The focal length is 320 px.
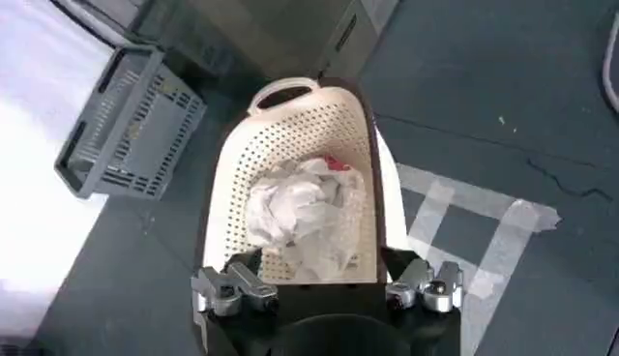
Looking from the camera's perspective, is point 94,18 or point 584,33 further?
point 94,18

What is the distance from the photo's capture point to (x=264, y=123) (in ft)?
1.685

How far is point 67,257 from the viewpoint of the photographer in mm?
1080

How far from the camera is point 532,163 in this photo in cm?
41.8

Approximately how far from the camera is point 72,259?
1.090 metres

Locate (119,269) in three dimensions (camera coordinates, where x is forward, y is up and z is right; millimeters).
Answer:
(918, -252, -553)

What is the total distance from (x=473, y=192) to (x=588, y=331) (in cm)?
19.1

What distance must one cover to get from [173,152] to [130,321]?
0.454 metres

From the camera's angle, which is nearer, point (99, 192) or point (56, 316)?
point (99, 192)

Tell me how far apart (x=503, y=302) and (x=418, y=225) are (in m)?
0.141

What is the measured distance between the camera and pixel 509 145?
1.452 feet

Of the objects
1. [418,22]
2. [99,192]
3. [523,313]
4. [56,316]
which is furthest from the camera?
[56,316]

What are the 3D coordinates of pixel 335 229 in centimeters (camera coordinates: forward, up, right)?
(48.1, -7.2, 3.7)

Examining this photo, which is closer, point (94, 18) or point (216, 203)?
point (216, 203)

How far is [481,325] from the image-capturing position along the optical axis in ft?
1.281

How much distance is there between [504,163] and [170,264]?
0.750 metres

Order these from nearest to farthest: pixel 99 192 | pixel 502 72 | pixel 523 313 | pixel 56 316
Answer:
pixel 523 313 < pixel 502 72 < pixel 99 192 < pixel 56 316

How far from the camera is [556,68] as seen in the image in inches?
17.46

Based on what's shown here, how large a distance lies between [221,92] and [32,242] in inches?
30.40

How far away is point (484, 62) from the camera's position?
50.4cm

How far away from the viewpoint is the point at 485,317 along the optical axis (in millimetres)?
390

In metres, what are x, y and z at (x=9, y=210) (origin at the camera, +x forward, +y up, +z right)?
(0.935, -0.083, -0.887)

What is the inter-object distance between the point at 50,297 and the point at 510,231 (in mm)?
1365
